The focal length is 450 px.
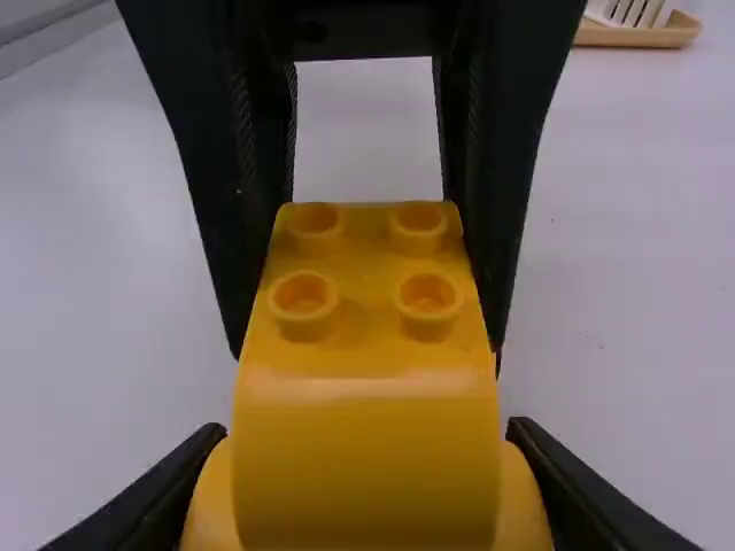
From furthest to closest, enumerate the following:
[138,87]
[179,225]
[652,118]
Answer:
1. [138,87]
2. [652,118]
3. [179,225]

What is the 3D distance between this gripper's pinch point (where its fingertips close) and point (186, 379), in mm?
61

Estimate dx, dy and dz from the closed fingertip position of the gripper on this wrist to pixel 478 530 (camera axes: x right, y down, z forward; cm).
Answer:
(1.4, -0.2, -3.7)

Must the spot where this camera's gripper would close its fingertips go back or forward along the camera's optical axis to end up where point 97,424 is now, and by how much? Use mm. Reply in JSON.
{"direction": "forward", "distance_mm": 21}

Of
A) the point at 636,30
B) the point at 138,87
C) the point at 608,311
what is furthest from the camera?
the point at 636,30

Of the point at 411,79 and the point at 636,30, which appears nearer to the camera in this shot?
the point at 411,79

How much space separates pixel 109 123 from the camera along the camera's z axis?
251 mm

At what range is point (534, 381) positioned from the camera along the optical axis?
0.414 feet

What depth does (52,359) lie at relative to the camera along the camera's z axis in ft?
0.430

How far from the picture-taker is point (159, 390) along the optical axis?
0.124m

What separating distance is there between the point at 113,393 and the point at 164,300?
0.036 meters

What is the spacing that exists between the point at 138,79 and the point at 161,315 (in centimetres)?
23.2

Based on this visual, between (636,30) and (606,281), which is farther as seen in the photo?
(636,30)

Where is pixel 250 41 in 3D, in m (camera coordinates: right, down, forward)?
(-0.019, -0.039, 0.073)

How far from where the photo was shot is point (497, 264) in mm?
66

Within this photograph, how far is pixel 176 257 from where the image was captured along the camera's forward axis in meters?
0.166

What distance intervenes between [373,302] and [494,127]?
0.098 ft

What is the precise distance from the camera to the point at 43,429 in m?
0.115

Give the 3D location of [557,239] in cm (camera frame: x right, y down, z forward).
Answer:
(7.3, -1.6, 17.5)

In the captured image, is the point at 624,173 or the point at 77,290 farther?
the point at 624,173

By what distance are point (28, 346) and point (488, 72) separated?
14.8cm

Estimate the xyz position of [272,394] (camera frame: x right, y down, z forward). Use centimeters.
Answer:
(-1.2, 1.5, 5.8)

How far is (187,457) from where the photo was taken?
75 mm

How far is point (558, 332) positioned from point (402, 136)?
14.4 cm

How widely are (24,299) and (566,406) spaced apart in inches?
6.82

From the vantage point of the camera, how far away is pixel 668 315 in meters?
0.146

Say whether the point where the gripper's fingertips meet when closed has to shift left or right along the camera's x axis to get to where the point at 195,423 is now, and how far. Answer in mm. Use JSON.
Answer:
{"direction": "left", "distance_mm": 46}
